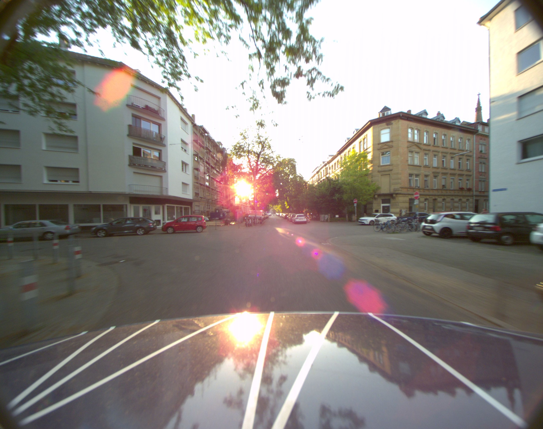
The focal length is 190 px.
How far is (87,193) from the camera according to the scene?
16.6m

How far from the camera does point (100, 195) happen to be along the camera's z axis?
16.1 metres

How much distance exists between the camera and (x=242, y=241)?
11.6 m

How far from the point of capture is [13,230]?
40.9 feet

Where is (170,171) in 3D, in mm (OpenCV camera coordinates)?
(-11276, -4983, 21052)

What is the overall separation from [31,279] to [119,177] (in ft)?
48.8

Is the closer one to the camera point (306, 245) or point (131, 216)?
point (306, 245)

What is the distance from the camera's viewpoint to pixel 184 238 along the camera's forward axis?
1356cm

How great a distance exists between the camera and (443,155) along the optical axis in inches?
1194

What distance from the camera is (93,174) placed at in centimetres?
1661

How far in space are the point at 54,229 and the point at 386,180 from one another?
35759 mm

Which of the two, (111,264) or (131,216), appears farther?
(131,216)

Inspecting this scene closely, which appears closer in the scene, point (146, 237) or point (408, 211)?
point (146, 237)

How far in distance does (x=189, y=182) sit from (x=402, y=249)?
82.9 ft

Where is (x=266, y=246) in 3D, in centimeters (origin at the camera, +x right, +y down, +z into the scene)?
(-32, 153, 974)

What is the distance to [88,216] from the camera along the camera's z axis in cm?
1681

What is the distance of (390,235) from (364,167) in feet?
72.0

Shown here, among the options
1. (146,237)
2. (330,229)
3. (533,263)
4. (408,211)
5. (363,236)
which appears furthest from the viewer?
(408,211)

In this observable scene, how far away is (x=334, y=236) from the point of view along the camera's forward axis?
13187 millimetres

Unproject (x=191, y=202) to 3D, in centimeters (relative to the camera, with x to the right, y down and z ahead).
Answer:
(-1122, -200, 2640)

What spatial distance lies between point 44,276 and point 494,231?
1628 centimetres

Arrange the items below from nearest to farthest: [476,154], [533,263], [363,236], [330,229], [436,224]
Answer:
[533,263] < [436,224] < [363,236] < [330,229] < [476,154]

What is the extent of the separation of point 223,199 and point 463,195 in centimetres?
4543
